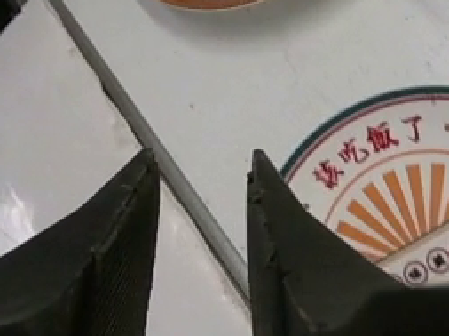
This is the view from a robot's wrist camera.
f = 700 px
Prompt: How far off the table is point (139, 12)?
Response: Roughly 0.0 inches

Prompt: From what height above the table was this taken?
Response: Roughly 13.2 inches

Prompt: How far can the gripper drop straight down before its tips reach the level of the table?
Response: Roughly 8.3 inches

